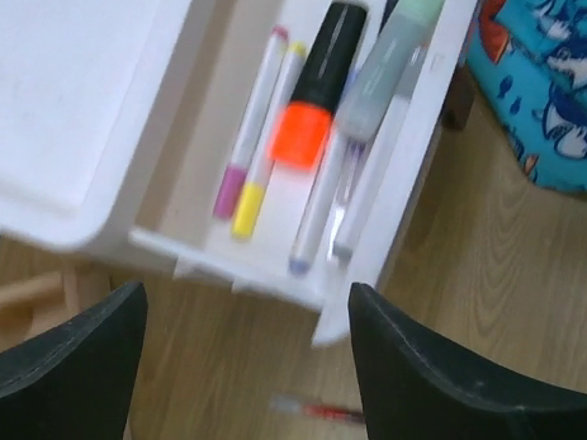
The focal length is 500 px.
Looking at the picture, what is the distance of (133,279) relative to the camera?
0.49 metres

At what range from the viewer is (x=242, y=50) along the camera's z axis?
12.61 inches

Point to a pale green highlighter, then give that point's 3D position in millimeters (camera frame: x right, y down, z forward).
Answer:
(392, 43), at (54, -96, 277)

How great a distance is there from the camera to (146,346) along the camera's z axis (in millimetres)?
471

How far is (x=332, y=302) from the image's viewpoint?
0.22m

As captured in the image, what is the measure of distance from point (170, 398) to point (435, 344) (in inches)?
16.16

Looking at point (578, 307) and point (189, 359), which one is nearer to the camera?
point (578, 307)

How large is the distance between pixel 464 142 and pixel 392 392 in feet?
1.23

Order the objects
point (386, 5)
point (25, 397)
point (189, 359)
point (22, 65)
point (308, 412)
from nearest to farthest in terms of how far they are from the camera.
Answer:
point (25, 397), point (22, 65), point (386, 5), point (308, 412), point (189, 359)

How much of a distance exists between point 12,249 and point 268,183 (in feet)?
1.28

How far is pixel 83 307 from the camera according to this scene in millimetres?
443

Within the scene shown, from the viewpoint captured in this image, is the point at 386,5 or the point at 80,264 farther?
the point at 80,264

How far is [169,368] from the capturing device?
46.0cm

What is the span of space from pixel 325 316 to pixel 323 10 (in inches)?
7.84

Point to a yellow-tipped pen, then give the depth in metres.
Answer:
(263,146), 0.294 metres

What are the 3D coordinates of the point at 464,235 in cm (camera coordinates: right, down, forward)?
(14.2, 1.3, 42.0)

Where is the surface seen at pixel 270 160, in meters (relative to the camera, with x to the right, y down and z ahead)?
(-0.014, -0.035, 0.295)

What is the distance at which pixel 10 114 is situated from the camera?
0.26 meters

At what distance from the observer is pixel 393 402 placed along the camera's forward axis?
98 millimetres
